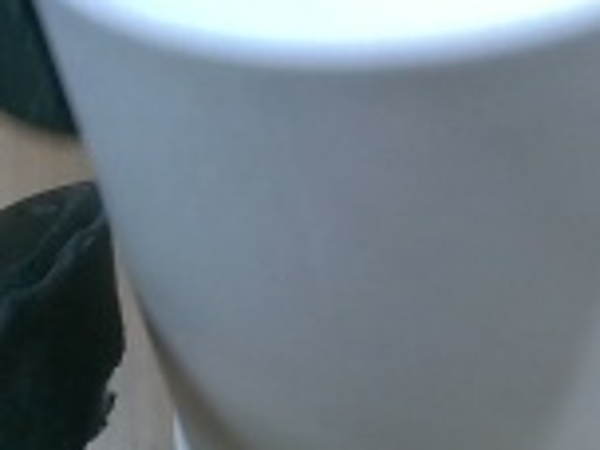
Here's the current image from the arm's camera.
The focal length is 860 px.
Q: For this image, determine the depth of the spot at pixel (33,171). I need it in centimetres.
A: Around 24.8 cm
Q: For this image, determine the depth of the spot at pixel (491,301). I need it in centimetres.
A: Around 7.0 cm
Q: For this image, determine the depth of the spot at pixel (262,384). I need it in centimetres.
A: Around 8.0 cm
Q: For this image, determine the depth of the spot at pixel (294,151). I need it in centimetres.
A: Around 6.1 cm
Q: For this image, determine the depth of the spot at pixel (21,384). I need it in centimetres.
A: Around 7.5 cm
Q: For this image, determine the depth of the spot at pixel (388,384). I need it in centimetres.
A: Around 7.6 cm
